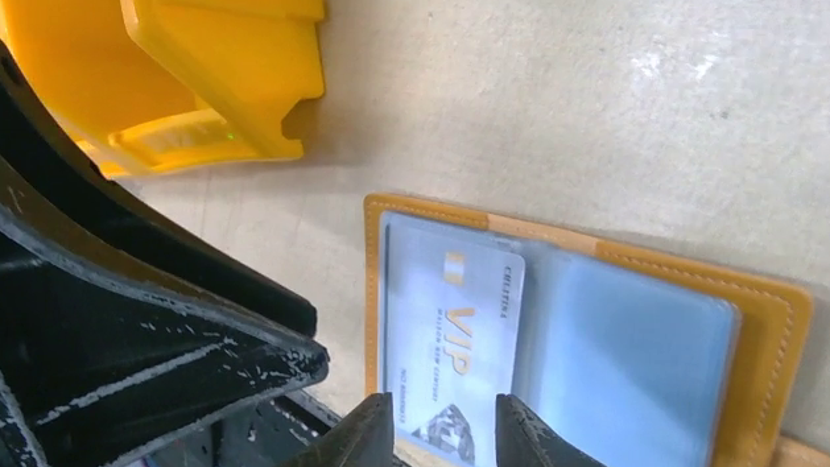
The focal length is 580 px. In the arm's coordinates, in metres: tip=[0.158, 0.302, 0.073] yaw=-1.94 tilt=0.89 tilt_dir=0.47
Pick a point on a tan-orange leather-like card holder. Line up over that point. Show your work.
Tan-orange leather-like card holder: at (762, 463)
Spot straight below the gripper: (554, 358)
Gap right in the image ≈ 0.063 m
Gap up in the image ≈ -0.014 m
Image right, in the arm's axes = (cos(yaw), sin(yaw)) = (cos(-1.94), sin(-1.94)) = (-0.361, -0.933)
Image up, in the arm's axes = (-sin(yaw), cos(yaw)) = (0.933, -0.361)
Move = gap right × image right + gap up × image up = 0.063 × (-0.361, -0.933) + (-0.014) × (0.933, -0.361) = (-0.036, -0.054) m
Goal = tip + move = (0.158, 0.302) + (-0.036, -0.054) = (0.122, 0.248) m
Distance to move = √((-0.036)² + (-0.054)²) = 0.065 m
Lined up to begin with (within 0.02 m)? 0.065 ≥ 0.02, so no
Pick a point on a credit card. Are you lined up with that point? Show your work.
Credit card: at (451, 276)
Spot straight below the gripper: (554, 358)
Gap right in the image ≈ -0.041 m
Gap up in the image ≈ 0.023 m
Image right, in the arm's axes = (cos(yaw), sin(yaw)) = (cos(-1.94), sin(-1.94)) = (-0.361, -0.933)
Image up, in the arm's axes = (-sin(yaw), cos(yaw)) = (0.933, -0.361)
Move = gap right × image right + gap up × image up = -0.041 × (-0.361, -0.933) + 0.023 × (0.933, -0.361) = (0.036, 0.030) m
Goal = tip + move = (0.158, 0.302) + (0.036, 0.030) = (0.194, 0.332) m
Distance to move = √(0.036² + 0.030²) = 0.047 m
Lined up (within 0.02 m)? 0.047 ≥ 0.02, so no
